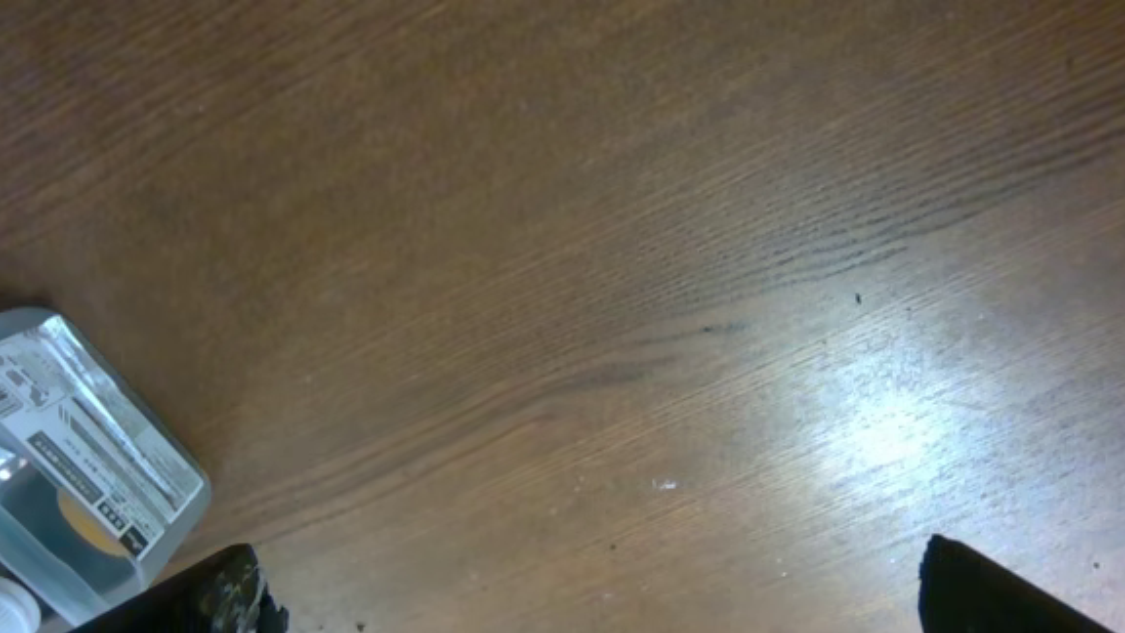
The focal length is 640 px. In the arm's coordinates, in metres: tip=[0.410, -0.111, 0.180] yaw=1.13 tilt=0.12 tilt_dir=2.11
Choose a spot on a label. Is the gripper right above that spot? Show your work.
Label: at (34, 378)
Going straight down, the gripper lands at: (542, 287)
Error right in the image ~ -0.187 m
Error up in the image ~ -0.021 m
Image right, in the arm's axes = (cos(yaw), sin(yaw)) = (cos(1.13), sin(1.13)) = (0.427, 0.904)
Image up, in the arm's axes = (-sin(yaw), cos(yaw)) = (-0.904, 0.427)
Move = error right * image right + error up * image up = -0.187 * (0.427, 0.904) + (-0.021) * (-0.904, 0.427) = (-0.061, -0.178) m
Goal = tip + move = (0.410, -0.111) + (-0.061, -0.178) = (0.349, -0.289) m
Distance to move = sqrt((-0.061)**2 + (-0.178)**2) = 0.188 m
Lined up (within 0.02 m)? 0.188 >= 0.02, so no
